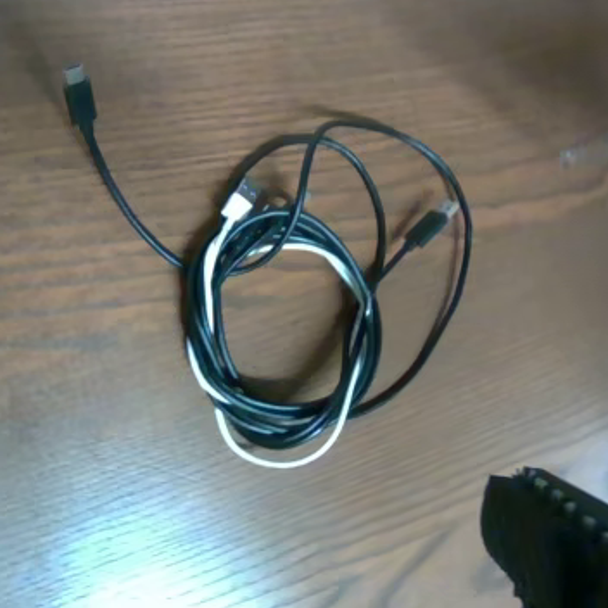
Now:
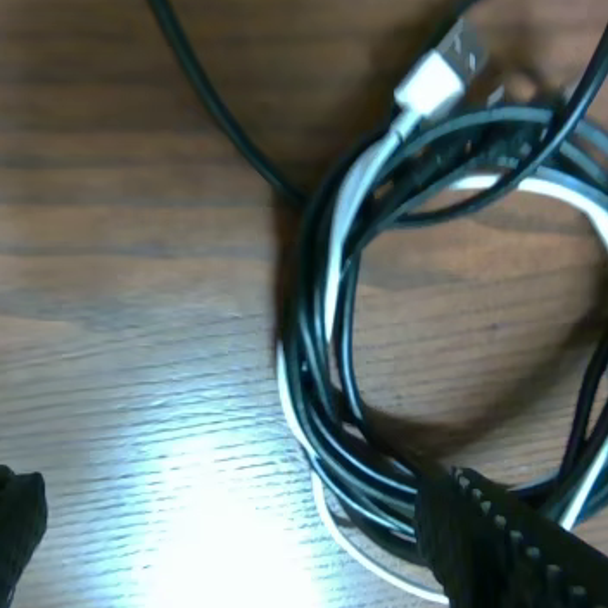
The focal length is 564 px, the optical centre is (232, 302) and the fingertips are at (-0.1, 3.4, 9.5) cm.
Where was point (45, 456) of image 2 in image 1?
[64, 431]
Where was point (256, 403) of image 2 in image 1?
[180, 380]
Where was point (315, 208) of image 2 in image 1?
[193, 271]
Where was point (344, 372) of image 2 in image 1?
[225, 356]
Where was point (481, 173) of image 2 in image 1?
[267, 243]
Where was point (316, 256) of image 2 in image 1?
[199, 291]
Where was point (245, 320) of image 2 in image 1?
[166, 335]
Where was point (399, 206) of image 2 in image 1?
[232, 264]
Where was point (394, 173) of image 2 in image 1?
[226, 248]
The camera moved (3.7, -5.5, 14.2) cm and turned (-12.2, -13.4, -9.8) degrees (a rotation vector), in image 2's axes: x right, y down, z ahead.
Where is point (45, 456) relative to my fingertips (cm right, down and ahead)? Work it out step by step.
In image 1: (64, 431)
Lens distortion: small
Corrected for the turn = (64, 431) rotated by (12.2, 13.4, 9.8) degrees = (194, 289)
Parallax in y = 289 - 456 = -167 px
Pixels from centre = 289 - 302 = -13 px
Depth = (focal length * move down - pixels from centre * move ahead) / parallax = (564 * (-5.5) - (-13) * 14.2) / (-167) = (-3102 - (-184.6)) / (-167) = -2917.4 / (-167) = 17.5 cm
Right of the camera = (x - centre x) * depth / focal length = (45 - 232) * 17.5 / 564 = -5.8 cm
Down from the camera = (y - centre y) * depth / focal length = (456 - 302) * 17.5 / 564 = 4.8 cm
From the fingertips = (right, down, depth) - fingertips = (-5.8, 4.8, 17.5) - (-0.1, 3.4, 9.5) = (-5.7, 1.4, 8.0) cm
Between the fingers? no
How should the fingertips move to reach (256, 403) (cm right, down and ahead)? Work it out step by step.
In image 1: (180, 380)
Lens distortion: small
Corrected for the turn = (180, 380) rotated by (12.2, 13.4, 9.8) degrees = (310, 261)
Parallax in y = 261 - 403 = -142 px
Pixels from centre = 261 - 302 = -41 px
Depth = (focal length * move down - pixels from centre * move ahead) / parallax = (564 * (-5.5) - (-41) * 14.2) / (-142) = (-3102 - (-582.2)) / (-142) = -2519.8 / (-142) = 17.7 cm
Right of the camera = (x - centre x) * depth / focal length = (256 - 232) * 17.7 / 564 = 0.8 cm
Down from the camera = (y - centre y) * depth / focal length = (403 - 302) * 17.7 / 564 = 3.2 cm
From the fingertips = (right, down, depth) - fingertips = (0.8, 3.2, 17.7) - (-0.1, 3.4, 9.5) = (0.9, -0.2, 8.2) cm
Between the fingers? no
